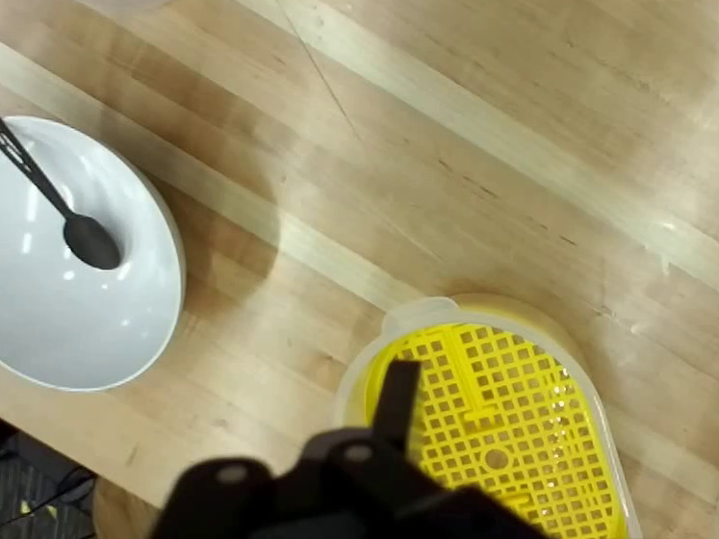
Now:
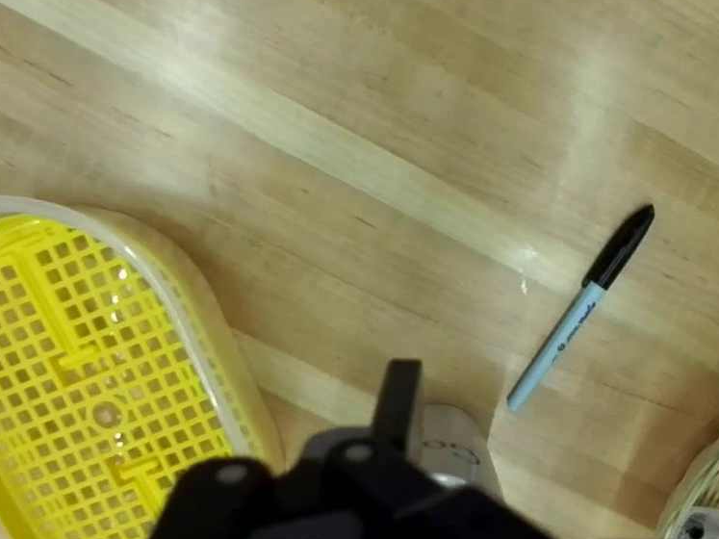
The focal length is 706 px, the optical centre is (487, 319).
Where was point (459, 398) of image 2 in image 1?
out of view
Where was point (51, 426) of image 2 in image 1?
[451, 463]
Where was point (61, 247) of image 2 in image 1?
[480, 331]
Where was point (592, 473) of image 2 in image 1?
out of view
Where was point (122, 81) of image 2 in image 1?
[541, 197]
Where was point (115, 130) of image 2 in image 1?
[529, 236]
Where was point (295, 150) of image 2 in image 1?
[679, 262]
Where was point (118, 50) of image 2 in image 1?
[542, 172]
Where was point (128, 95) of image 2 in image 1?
[544, 209]
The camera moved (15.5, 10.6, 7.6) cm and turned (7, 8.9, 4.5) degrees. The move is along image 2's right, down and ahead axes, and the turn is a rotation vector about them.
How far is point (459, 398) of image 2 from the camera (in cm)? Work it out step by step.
In image 1: out of view, so can't triangulate
Estimated depth: about 41.9 cm
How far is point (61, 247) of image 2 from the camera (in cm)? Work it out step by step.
In image 1: (480, 331)
Lens distortion: small
With the camera's turn undone = (480, 331) rotated by (-7, -8.9, -4.5) degrees = (373, 424)
Parallax in x = 373 - 61 = 312 px
Pixels from centre = 373 - 487 = -114 px
Depth = (focal length * move right - pixels from centre * move ahead) / parallax = (706 * 15.5 - (-114) * 7.6) / 312 = (10943 - (-866.4)) / 312 = 11809.4 / 312 = 37.9 cm
